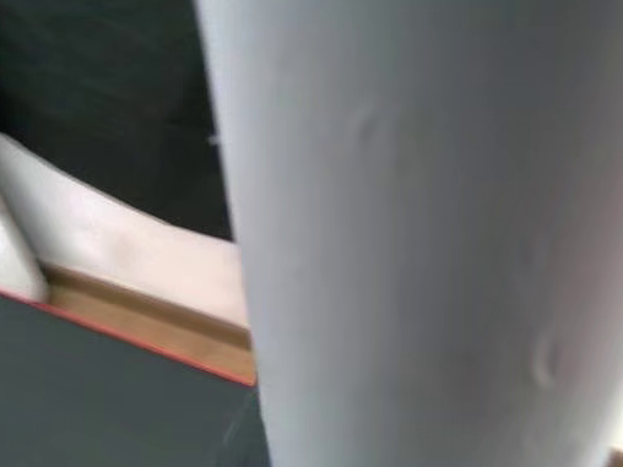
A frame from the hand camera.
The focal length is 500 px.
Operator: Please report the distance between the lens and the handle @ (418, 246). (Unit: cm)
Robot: Roughly 3.7cm.
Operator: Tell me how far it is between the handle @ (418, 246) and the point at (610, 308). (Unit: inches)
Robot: Roughly 1.9in.
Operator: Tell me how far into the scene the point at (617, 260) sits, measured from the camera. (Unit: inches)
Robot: Roughly 2.4in.
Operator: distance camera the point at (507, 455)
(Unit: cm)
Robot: Roughly 4.5cm.
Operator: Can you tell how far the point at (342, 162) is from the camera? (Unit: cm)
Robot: Roughly 3.7cm.
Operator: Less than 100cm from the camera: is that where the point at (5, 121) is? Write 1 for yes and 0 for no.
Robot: 1
